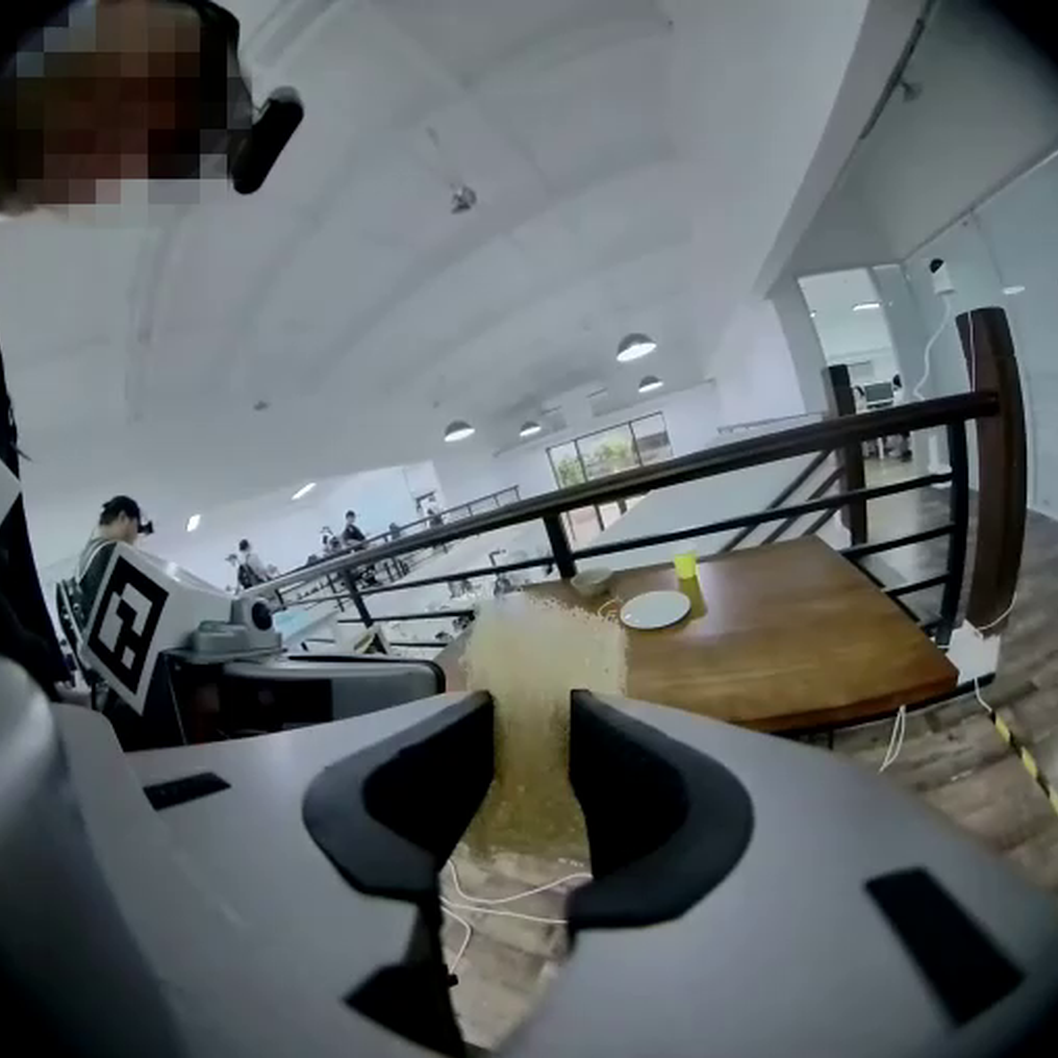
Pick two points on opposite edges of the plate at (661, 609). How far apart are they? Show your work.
Actual size ≈ 14.7 cm
Edges: (623, 609), (688, 609)
Size in pixels = 688 − 623 = 65 px
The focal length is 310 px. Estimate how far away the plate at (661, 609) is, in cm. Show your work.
Distance = focal length × actual size ÷ size in pixels = 310 × 14.7 ÷ 65 = 70.1 cm
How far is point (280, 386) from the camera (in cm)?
334.8
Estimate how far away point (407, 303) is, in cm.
313.5
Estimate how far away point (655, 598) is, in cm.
72.4
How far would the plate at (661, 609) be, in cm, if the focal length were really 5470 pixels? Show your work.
Distance = focal length × actual size ÷ size in pixels = 5470 × 14.7 ÷ 65 = 1237.1 cm
